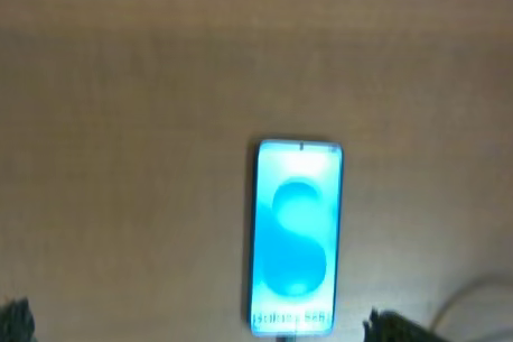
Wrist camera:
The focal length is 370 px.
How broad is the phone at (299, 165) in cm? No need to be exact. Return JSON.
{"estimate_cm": 7}
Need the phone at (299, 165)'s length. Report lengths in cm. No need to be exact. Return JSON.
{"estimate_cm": 16}
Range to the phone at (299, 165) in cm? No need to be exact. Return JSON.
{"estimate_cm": 30}
